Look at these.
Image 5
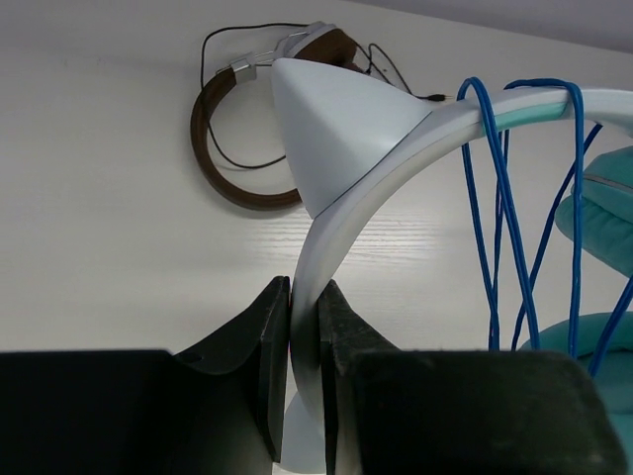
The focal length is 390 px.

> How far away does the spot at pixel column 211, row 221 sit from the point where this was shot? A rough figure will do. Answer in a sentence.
The camera is separated from the spot at pixel column 211, row 221 by 383 millimeters.
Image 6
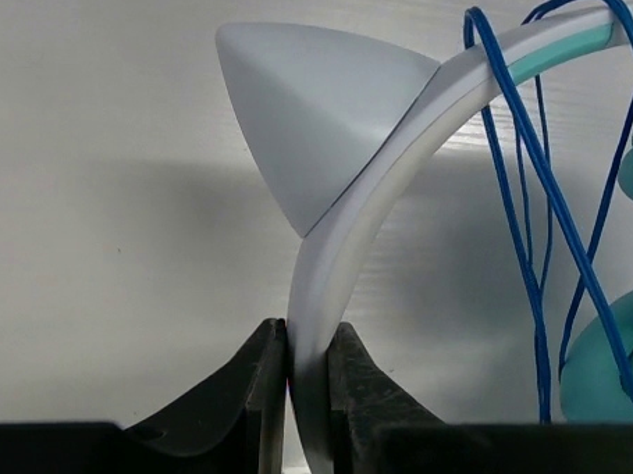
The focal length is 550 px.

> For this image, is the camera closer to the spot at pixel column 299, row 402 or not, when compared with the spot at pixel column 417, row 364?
Yes.
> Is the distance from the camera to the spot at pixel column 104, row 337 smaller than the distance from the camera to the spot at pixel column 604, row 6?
No.
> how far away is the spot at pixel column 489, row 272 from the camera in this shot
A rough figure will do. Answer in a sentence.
In this image, the depth of the spot at pixel column 489, row 272 is roughly 231 millimeters.
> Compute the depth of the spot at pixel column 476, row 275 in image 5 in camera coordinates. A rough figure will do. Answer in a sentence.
From where the picture was taken, the spot at pixel column 476, row 275 in image 5 is about 440 millimeters away.
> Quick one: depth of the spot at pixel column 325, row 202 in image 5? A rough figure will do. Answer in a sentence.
The range from the camera to the spot at pixel column 325, row 202 in image 5 is 114 millimeters.
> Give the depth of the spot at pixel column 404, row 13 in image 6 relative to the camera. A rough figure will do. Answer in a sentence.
Along the camera's viewing axis, the spot at pixel column 404, row 13 in image 6 is 223 millimeters out.
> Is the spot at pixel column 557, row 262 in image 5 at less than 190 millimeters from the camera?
No.
